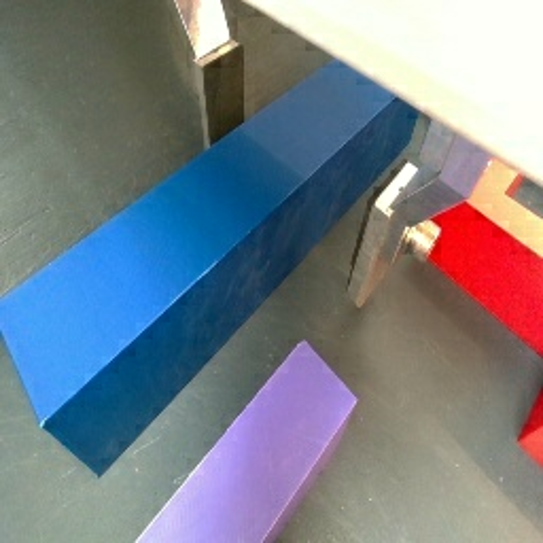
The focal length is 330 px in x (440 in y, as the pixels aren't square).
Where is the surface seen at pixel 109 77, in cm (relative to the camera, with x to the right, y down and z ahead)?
(-8.9, -8.4, 18.8)

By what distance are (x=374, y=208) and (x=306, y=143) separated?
3.6cm

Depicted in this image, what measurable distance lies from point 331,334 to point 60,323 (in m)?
0.095

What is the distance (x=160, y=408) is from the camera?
11.7 cm

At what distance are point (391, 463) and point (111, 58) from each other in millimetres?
219

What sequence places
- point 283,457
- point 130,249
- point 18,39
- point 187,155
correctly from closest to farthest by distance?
point 283,457 → point 130,249 → point 187,155 → point 18,39

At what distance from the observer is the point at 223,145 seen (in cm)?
13.3

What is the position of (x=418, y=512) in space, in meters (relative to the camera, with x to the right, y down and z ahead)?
(0.049, 0.057, 0.105)

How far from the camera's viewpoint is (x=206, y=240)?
0.356ft

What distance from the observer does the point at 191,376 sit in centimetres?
12.4

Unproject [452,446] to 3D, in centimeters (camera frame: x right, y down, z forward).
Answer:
(6.5, 4.5, 11.4)

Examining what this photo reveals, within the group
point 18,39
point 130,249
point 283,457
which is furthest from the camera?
point 18,39

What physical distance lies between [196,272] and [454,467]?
99 millimetres

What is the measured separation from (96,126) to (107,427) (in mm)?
117

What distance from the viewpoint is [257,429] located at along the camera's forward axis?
0.086 metres

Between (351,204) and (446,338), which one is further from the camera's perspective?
(351,204)

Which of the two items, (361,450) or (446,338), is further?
(446,338)

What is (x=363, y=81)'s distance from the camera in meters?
0.159

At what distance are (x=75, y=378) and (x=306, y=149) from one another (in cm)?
9.9

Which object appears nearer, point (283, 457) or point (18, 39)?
point (283, 457)

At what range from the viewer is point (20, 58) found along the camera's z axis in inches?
8.17

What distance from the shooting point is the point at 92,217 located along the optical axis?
14.3 centimetres

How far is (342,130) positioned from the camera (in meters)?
0.139
